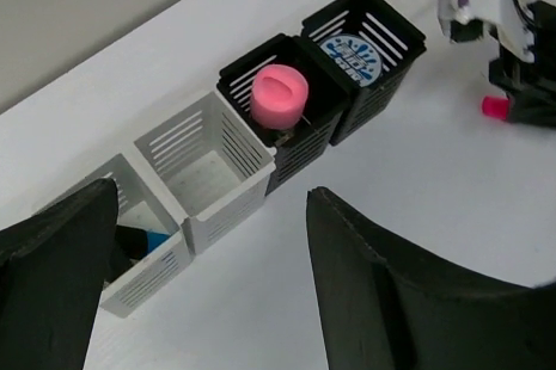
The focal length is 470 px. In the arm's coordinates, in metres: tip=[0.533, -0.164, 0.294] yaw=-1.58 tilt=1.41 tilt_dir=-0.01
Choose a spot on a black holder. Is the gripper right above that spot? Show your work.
Black holder: pixel (298, 145)
Where the gripper would land: (221, 328)
Error right in the image ≈ 0.059 m
Error up in the image ≈ 0.121 m
Image right, in the arm's axes = (cos(yaw), sin(yaw)) = (cos(-1.58), sin(-1.58)) = (-0.009, -1.000)
Image up, in the arm's axes = (-sin(yaw), cos(yaw)) = (1.000, -0.009)
Move = error right × image right + error up × image up = 0.059 × (-0.009, -1.000) + 0.121 × (1.000, -0.009) = (0.120, -0.060) m
New position = tip + move = (0.533, -0.164) + (0.120, -0.060) = (0.653, -0.224) m
Distance to move = √(0.120² + (-0.060)²) = 0.134 m
Lined up (within 0.02 m)? 0.134 ≥ 0.02, so no
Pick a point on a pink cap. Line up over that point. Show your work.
Pink cap: pixel (280, 87)
Where the gripper would land: (221, 328)
Error right in the image ≈ 0.043 m
Error up in the image ≈ 0.144 m
Image right, in the arm's axes = (cos(yaw), sin(yaw)) = (cos(-1.58), sin(-1.58)) = (-0.009, -1.000)
Image up, in the arm's axes = (-sin(yaw), cos(yaw)) = (1.000, -0.009)
Move = error right × image right + error up × image up = 0.043 × (-0.009, -1.000) + 0.144 × (1.000, -0.009) = (0.144, -0.044) m
New position = tip + move = (0.533, -0.164) + (0.144, -0.044) = (0.677, -0.208) m
Distance to move = √(0.144² + (-0.044)²) = 0.151 m
Lined up already (within 0.02 m)? 0.151 ≥ 0.02, so no
